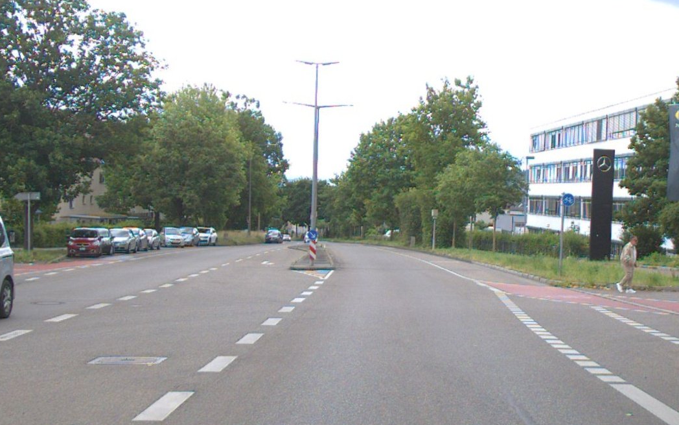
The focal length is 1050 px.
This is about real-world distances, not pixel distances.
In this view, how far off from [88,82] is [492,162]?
880 inches

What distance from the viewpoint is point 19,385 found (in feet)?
34.2

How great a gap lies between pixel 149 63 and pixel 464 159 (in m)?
21.0

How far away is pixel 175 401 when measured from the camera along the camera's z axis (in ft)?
30.8

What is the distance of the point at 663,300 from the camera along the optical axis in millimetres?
25083

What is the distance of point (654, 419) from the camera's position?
27.9 ft

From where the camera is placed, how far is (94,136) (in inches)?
2274

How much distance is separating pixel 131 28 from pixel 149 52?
5.87 feet

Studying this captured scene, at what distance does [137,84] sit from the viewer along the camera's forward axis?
187 ft

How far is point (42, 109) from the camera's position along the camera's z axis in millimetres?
55017

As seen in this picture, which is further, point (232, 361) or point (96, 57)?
point (96, 57)

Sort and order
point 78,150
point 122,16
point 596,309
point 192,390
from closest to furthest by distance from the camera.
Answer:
1. point 192,390
2. point 596,309
3. point 78,150
4. point 122,16

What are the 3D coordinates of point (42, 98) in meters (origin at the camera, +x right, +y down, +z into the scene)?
(-14.92, -5.44, 53.86)

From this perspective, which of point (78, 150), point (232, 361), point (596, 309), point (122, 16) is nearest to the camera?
point (232, 361)

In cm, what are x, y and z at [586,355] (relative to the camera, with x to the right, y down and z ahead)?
(317, 175, 1327)

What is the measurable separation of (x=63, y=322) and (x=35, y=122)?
40214 mm

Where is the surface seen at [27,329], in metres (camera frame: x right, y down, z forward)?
(-4.65, 1.67, 15.92)

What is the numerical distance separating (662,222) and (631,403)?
4556cm

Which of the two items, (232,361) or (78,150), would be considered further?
(78,150)

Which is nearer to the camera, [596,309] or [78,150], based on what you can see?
[596,309]

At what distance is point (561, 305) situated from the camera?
927 inches

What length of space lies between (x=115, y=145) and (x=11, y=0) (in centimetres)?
881

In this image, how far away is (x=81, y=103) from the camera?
192 ft
